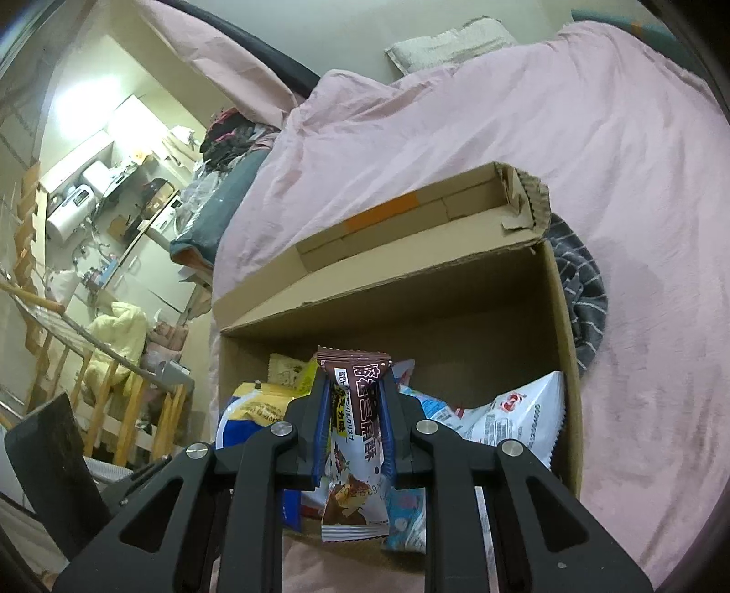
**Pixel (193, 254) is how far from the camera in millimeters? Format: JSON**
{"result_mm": 473}

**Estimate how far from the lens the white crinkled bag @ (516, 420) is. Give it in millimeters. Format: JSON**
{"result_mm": 103}

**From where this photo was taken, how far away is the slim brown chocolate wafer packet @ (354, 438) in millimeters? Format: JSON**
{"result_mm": 99}

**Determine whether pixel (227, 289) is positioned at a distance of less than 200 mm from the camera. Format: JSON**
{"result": false}

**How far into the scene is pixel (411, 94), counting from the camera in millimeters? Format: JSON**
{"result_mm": 677}

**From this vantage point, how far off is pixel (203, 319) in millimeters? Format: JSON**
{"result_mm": 1992}

